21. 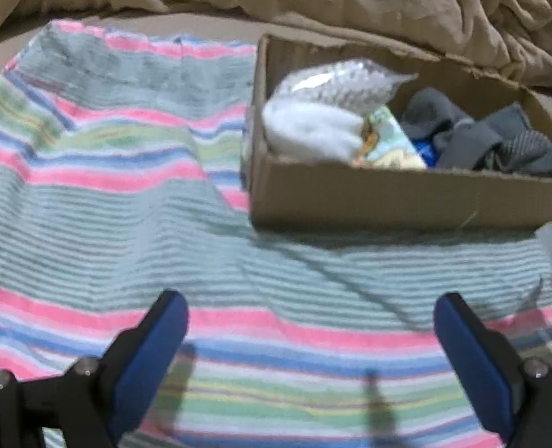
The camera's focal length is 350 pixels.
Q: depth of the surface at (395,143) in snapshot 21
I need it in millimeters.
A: About 204 mm
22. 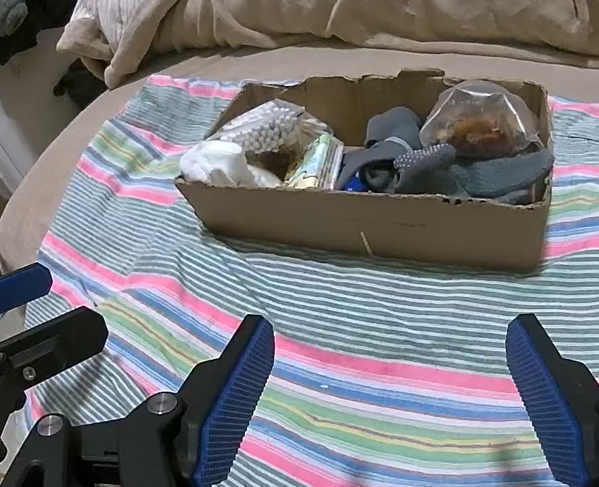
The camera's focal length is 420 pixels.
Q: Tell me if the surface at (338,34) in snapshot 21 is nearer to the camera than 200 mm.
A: No
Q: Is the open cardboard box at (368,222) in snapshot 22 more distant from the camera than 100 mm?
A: Yes
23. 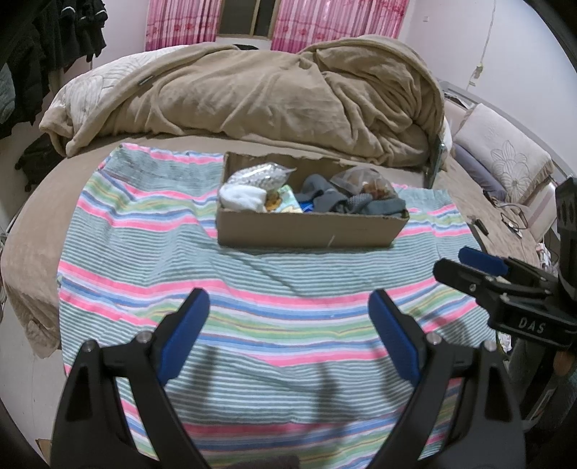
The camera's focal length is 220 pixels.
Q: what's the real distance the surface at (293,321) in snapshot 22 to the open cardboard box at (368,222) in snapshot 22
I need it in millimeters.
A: About 84 mm
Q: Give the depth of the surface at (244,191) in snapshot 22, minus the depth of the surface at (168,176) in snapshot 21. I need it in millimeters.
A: 59 mm
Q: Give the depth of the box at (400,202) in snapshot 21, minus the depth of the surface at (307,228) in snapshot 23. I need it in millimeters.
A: -75 mm
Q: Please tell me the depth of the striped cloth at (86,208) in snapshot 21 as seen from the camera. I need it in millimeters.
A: About 204 mm
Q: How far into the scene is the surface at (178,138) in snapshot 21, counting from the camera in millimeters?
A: About 230 mm
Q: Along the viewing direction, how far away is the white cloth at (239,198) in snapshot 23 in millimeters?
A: About 222 mm
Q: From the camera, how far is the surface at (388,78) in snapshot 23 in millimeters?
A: About 451 mm
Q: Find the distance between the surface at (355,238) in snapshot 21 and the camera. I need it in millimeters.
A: About 202 mm
